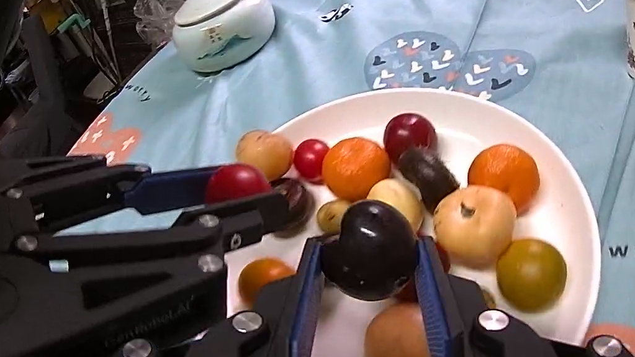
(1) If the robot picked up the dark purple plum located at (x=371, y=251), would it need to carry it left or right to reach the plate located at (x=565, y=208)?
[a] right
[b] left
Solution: [a]
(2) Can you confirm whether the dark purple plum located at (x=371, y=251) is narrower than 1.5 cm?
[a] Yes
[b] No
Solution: [b]
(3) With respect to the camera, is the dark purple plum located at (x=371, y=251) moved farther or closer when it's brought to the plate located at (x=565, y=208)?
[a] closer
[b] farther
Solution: [b]
